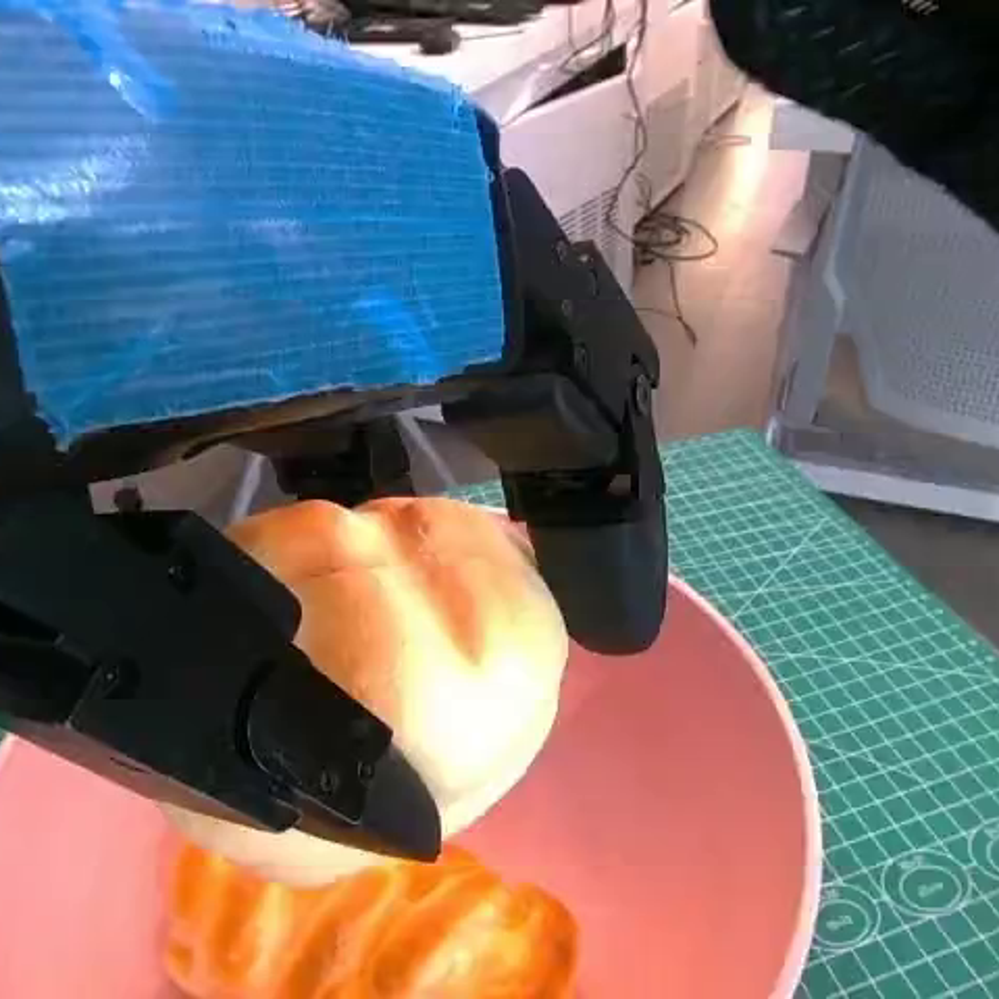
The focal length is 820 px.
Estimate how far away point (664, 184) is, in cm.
256.7
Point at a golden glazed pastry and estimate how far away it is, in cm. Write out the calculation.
Location: (377, 939)
Endpoints: (169, 921), (573, 921)
Size in the image = 573 - 169 = 404 px
True size ~ 10.1 cm
Depth = focal length * true size / size in the image = 820 * 10.1 / 404 = 20.5 cm
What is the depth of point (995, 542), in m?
1.375
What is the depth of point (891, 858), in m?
0.262
